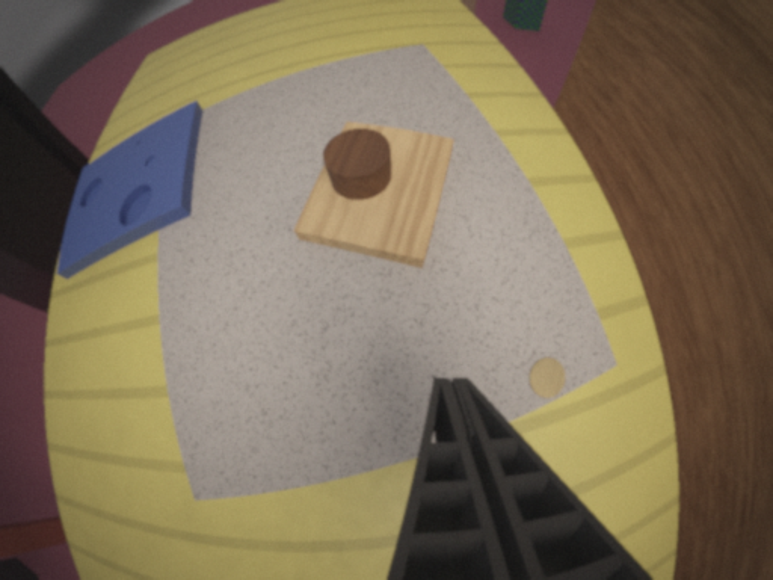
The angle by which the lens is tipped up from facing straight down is 19°.
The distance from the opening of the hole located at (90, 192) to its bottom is 9 mm.
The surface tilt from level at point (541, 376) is 0°.
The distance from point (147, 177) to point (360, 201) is 191 mm.
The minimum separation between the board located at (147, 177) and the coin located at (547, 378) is 249 mm.
